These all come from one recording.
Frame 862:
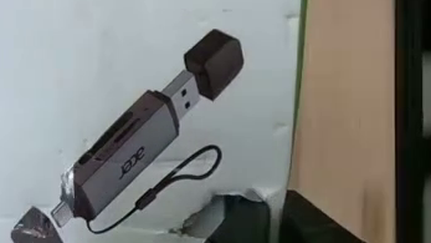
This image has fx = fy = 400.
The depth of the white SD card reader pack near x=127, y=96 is 9 cm.
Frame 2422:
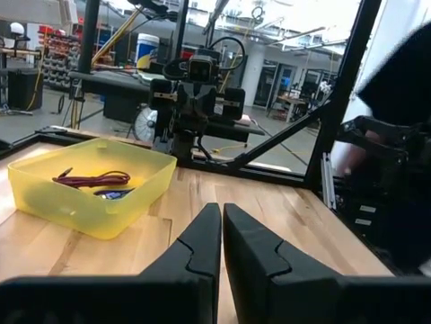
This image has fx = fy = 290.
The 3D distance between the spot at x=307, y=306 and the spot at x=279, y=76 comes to 406 cm.
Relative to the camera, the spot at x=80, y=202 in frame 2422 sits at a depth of 32 cm.
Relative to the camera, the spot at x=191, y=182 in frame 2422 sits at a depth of 48 cm.
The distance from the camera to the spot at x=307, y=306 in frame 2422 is 4 cm.
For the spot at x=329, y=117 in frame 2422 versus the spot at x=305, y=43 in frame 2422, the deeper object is the spot at x=305, y=43 in frame 2422.
